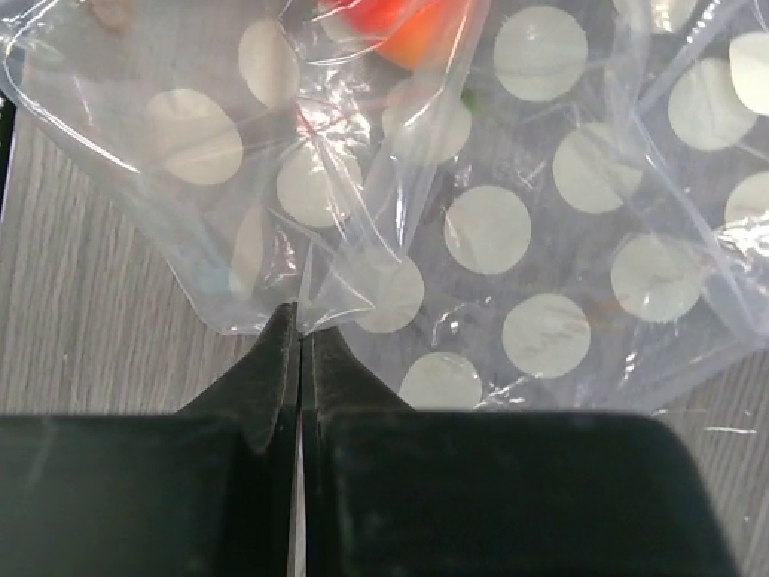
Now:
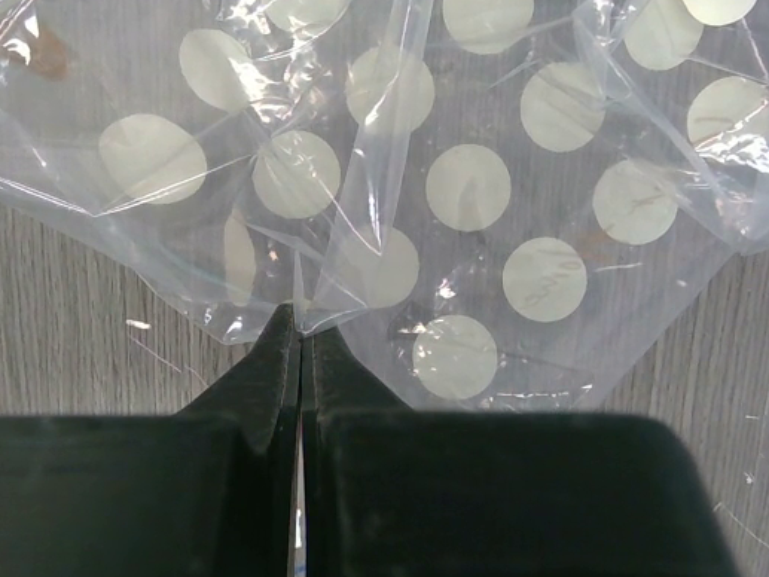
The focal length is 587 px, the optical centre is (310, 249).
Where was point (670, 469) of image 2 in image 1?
on the gripper
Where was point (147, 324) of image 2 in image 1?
hidden
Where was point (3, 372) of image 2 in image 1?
[104, 407]
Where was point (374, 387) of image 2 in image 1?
on the gripper
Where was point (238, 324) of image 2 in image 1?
hidden
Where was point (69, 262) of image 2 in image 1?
[191, 317]
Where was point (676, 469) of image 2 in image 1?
on the gripper
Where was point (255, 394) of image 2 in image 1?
on the gripper
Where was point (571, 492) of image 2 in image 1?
on the gripper
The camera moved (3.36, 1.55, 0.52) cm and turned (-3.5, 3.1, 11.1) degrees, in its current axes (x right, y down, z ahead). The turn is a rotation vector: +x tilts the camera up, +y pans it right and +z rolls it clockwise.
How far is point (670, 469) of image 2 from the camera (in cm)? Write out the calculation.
Match in image 1: it moves with the camera, so can't triangulate
Depth: about 3.3 cm
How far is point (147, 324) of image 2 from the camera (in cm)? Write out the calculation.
Match in image 1: hidden, so can't triangulate
Depth: about 20.4 cm
